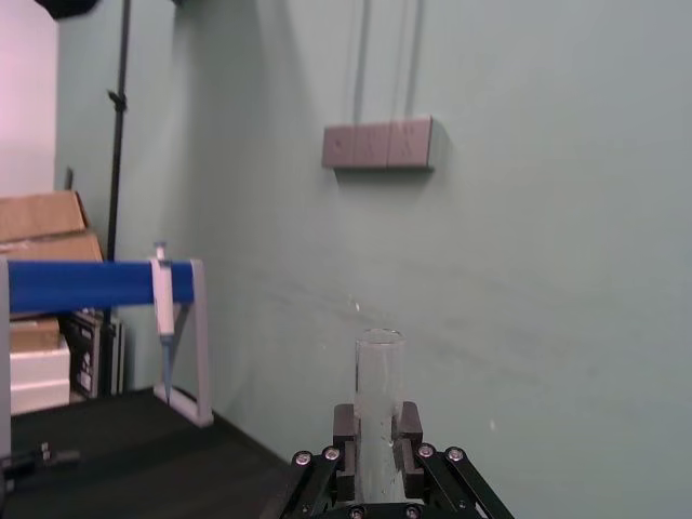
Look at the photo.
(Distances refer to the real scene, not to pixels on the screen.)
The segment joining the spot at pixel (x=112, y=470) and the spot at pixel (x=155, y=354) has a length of 1037 mm.
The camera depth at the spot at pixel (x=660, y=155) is 572 mm.
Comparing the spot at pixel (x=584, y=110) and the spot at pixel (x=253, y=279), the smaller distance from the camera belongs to the spot at pixel (x=584, y=110).
